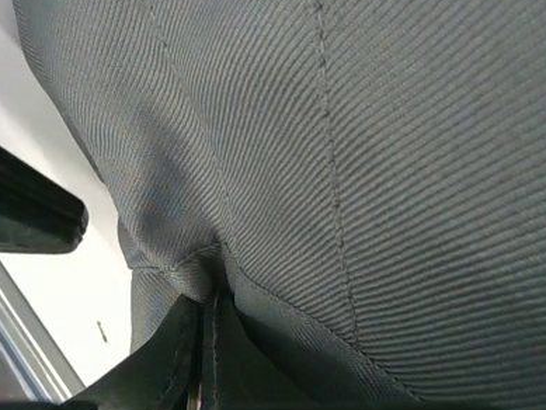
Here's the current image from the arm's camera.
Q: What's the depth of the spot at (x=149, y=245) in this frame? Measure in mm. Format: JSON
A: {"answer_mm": 135}
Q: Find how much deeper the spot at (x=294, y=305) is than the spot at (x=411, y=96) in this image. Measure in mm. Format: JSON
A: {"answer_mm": 35}
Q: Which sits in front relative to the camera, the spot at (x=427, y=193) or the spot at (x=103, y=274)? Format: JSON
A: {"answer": "spot at (x=427, y=193)"}
